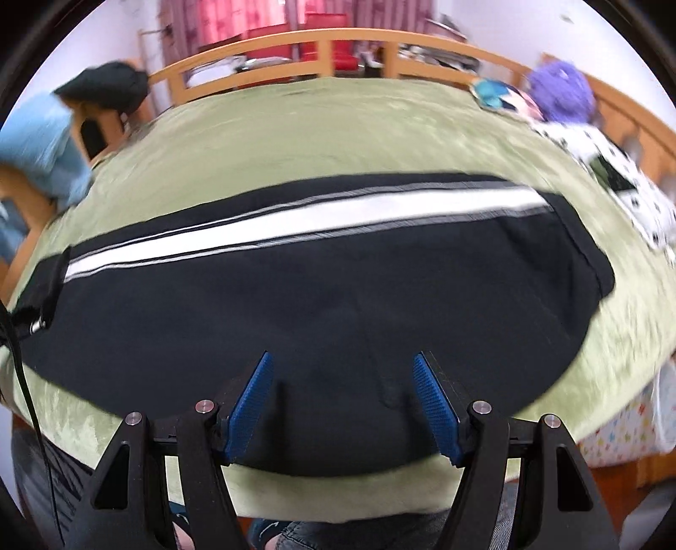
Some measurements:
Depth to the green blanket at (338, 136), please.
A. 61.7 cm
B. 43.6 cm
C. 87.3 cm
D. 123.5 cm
B. 43.6 cm
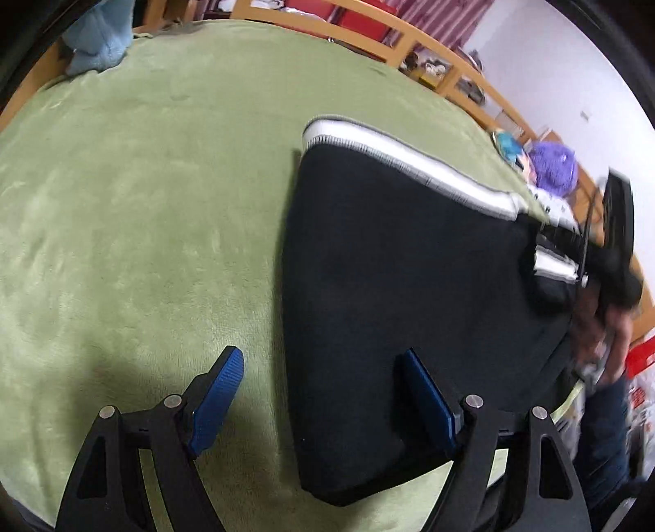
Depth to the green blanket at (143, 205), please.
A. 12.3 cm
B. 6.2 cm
A. 12.3 cm
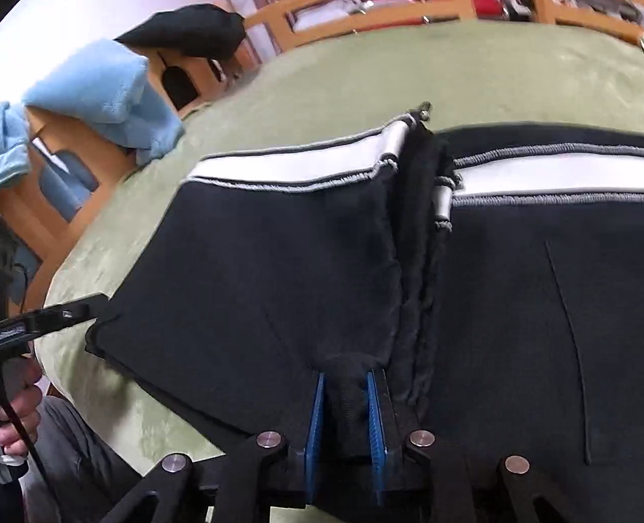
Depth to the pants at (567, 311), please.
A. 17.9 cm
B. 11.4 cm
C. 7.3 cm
B. 11.4 cm
